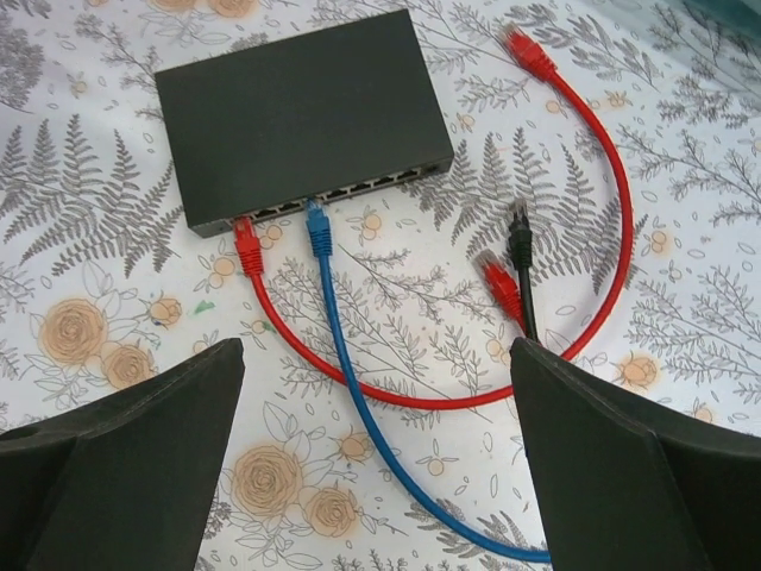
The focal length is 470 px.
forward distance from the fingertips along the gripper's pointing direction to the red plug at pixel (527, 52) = 23 cm
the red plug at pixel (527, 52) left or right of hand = right
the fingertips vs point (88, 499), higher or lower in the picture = higher
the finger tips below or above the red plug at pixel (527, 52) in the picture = below
